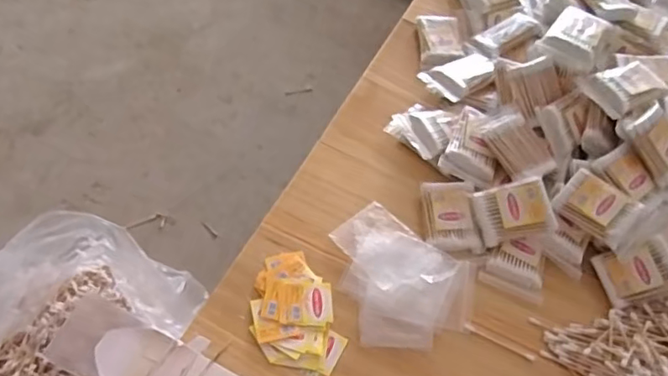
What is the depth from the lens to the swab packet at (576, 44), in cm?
63.5
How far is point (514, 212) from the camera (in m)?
0.562
